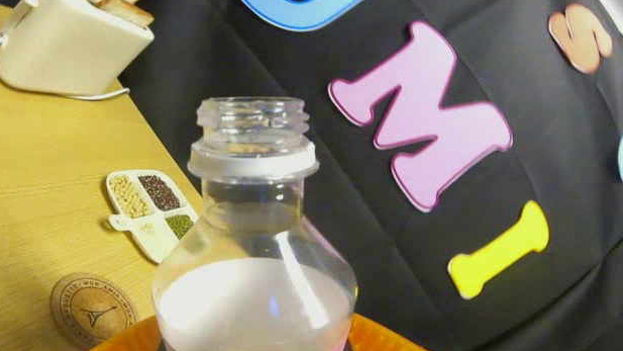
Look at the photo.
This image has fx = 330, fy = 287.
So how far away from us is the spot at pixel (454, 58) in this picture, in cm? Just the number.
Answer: 63.8
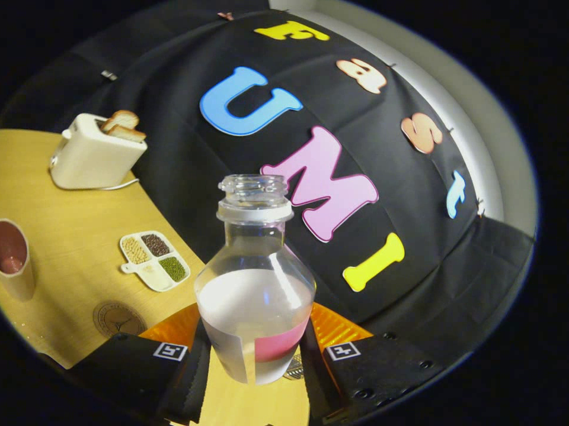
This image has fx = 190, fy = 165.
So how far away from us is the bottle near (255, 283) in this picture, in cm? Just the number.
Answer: 8.2
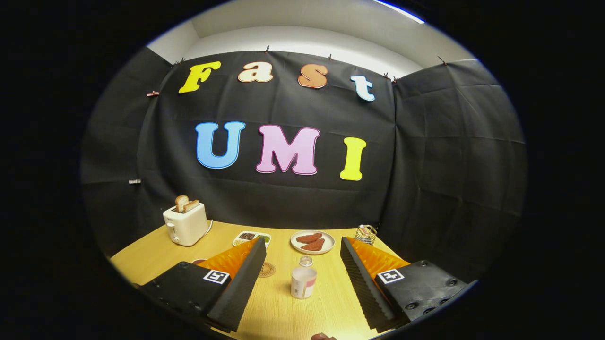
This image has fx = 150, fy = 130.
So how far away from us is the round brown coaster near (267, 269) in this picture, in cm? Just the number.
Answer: 41.0
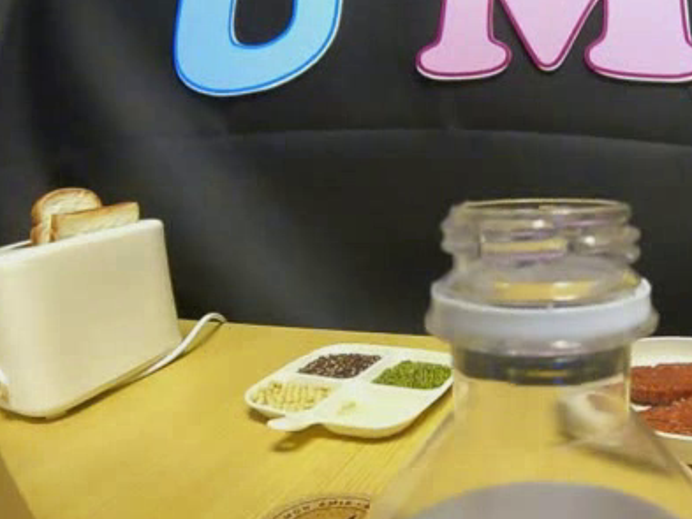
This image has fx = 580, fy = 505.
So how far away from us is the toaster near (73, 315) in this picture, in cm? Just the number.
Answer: 49.6
